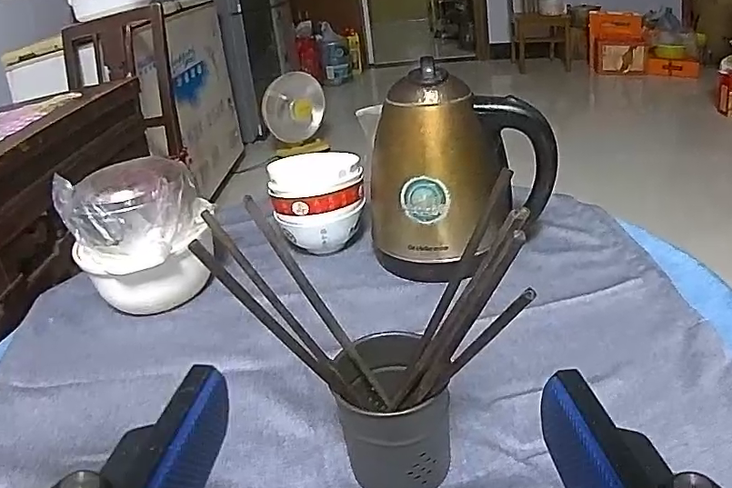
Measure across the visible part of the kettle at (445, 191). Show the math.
True span ≈ 22.0 cm
Endpoints: (406, 277), (490, 97)
Span in the image = √((490 − 406)² + (277 − 97)²) = 199 px
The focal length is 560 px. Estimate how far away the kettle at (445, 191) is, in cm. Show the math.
Depth = focal length × true span ÷ span in the image = 560 × 22.0 ÷ 199 = 61.9 cm
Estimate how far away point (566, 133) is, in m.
2.792
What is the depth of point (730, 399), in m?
0.391
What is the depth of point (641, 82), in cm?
369.0
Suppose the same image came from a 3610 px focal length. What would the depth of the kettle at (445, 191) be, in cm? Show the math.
Depth = focal length × true span ÷ span in the image = 3610 × 22.0 ÷ 199 = 399.1 cm
